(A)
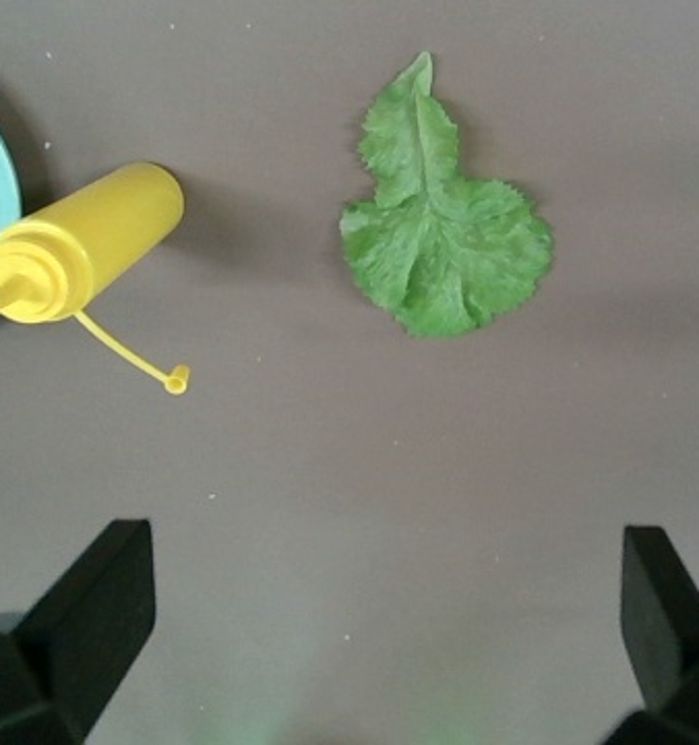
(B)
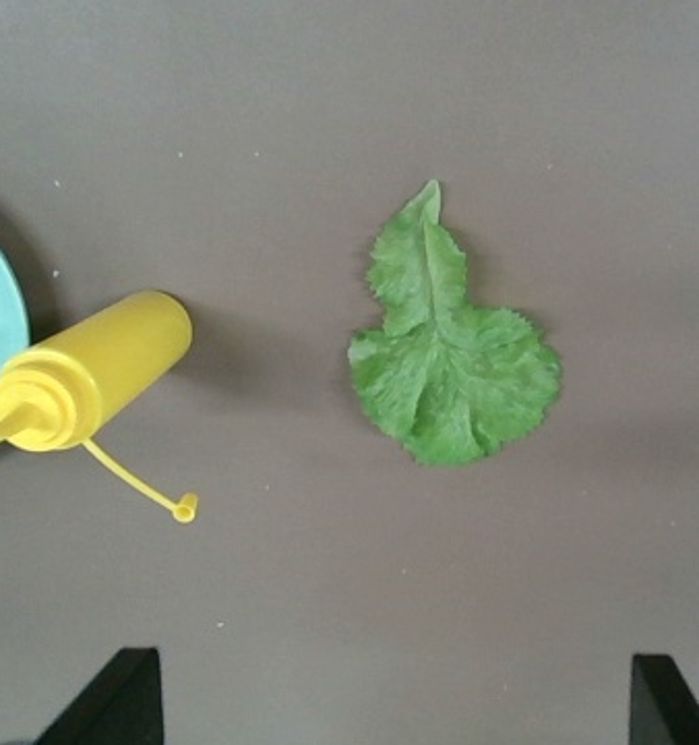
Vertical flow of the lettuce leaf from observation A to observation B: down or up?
down

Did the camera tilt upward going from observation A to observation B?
yes

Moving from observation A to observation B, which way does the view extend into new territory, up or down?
up

